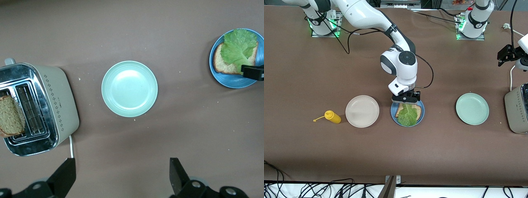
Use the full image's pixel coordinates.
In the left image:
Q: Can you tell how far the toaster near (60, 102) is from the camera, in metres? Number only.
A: 0.479
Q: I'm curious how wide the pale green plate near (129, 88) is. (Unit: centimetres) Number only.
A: 20.0
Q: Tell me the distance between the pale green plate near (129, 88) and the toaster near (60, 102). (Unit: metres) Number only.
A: 0.236
